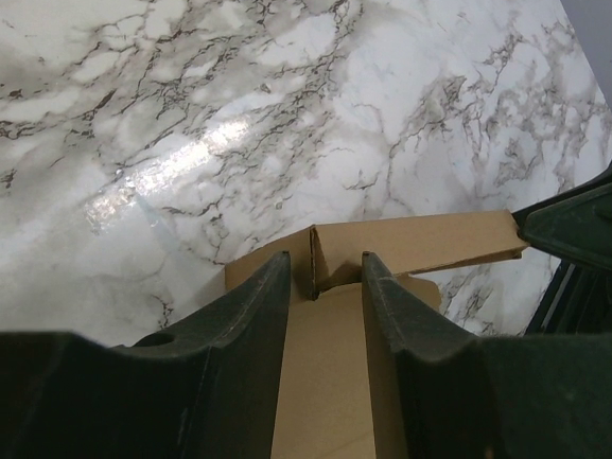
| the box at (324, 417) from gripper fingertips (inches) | 4.7 |
